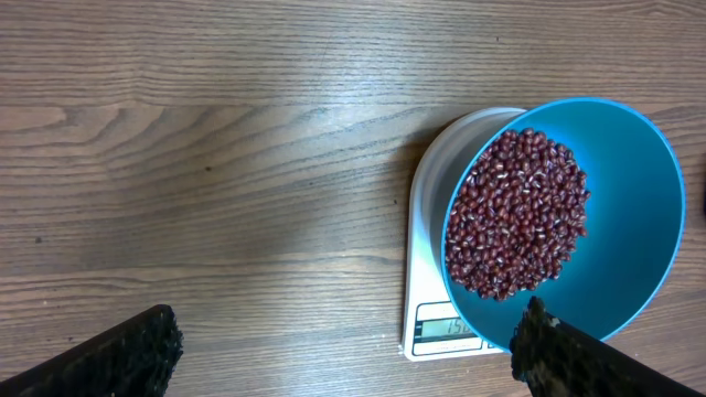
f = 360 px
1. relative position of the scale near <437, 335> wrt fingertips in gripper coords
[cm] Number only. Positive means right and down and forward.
[7.5, 17.7, 16.2]
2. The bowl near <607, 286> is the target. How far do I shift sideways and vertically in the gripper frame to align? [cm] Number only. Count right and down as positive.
[18.8, 10.1]
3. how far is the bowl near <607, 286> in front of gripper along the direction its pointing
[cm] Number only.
13.7
